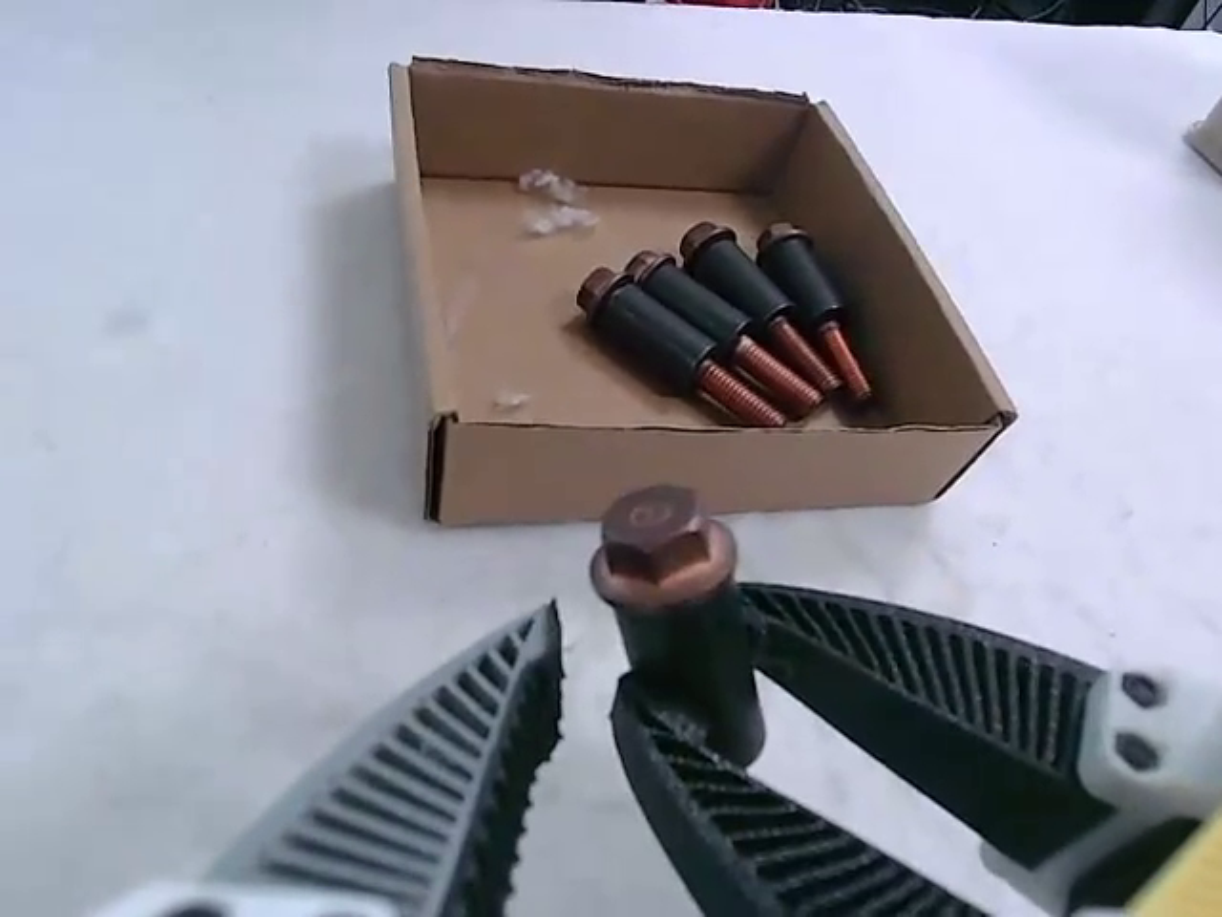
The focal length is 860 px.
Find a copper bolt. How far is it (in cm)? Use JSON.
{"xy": [799, 354], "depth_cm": 29.5}
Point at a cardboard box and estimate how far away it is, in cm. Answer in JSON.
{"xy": [669, 157], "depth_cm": 35.0}
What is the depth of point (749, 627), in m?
0.129
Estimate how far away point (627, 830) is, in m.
0.198
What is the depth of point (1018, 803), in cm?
11.2
